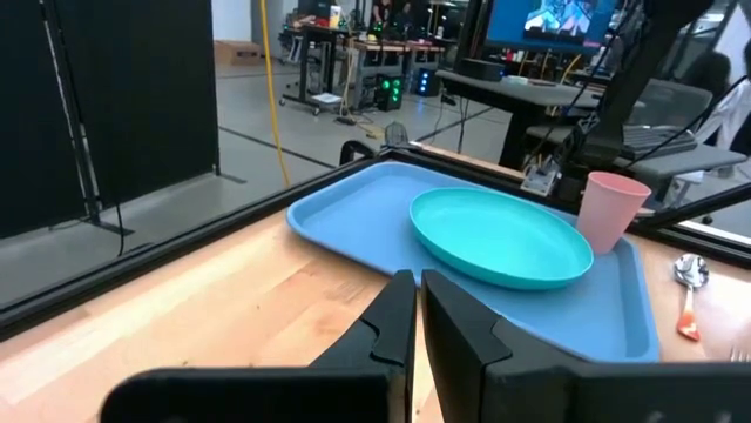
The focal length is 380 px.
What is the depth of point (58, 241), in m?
1.675
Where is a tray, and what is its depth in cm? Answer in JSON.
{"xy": [352, 212], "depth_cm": 56.9}
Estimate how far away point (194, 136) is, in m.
2.347
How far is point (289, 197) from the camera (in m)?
0.558
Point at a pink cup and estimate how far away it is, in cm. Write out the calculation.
Position in the image: (613, 209)
Endpoints: (583, 193), (628, 224)
Span in pixels = √((628 − 583)² + (224 − 193)²) = 55 px
Actual span ≈ 7.3 cm
Distance from the camera = focal length × actual span ÷ span in pixels = 380 × 7.3 ÷ 55 = 50.4 cm
